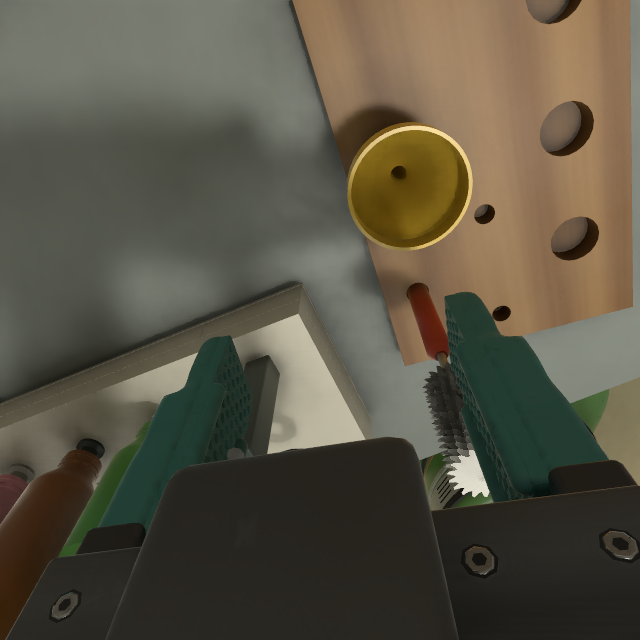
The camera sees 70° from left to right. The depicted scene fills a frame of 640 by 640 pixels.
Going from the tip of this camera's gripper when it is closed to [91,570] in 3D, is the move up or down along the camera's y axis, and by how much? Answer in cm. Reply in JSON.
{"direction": "down", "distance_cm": 3.0}

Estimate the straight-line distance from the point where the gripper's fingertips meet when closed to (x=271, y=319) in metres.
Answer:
0.111

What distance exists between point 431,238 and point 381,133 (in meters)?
0.050

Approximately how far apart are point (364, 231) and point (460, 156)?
4.9cm

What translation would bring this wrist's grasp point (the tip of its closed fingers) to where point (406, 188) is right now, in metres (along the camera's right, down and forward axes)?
(0.034, -0.074, 0.064)

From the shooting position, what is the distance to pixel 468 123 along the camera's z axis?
0.227 metres

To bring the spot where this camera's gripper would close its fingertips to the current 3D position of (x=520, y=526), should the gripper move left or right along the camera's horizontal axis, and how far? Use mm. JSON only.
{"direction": "right", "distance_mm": 20}

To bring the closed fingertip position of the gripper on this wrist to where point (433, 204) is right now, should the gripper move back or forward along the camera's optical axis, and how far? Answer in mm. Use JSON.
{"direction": "forward", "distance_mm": 55}

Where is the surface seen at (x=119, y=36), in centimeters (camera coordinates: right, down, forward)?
(-9.9, -14.0, 22.7)

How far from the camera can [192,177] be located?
260 mm

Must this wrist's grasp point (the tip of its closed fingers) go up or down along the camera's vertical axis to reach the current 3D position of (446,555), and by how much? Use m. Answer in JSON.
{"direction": "down", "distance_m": 0.022}

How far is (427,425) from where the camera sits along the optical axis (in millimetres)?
349

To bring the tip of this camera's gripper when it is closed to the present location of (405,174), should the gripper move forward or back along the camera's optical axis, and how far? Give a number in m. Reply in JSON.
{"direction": "forward", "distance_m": 0.068}

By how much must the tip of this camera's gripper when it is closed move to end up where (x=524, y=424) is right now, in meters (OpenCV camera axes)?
(0.034, 0.011, -0.065)

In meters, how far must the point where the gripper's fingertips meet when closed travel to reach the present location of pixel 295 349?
0.110

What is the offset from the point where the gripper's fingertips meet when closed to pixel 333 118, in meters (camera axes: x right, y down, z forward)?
(-0.001, -0.110, 0.069)

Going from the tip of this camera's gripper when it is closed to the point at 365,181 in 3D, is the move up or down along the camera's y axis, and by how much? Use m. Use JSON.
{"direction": "up", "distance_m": 0.073}

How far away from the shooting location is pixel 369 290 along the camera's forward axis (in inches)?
11.55

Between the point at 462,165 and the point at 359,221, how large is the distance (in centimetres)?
4.9

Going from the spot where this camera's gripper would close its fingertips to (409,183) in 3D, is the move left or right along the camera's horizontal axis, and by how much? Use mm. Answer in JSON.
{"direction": "right", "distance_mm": 36}
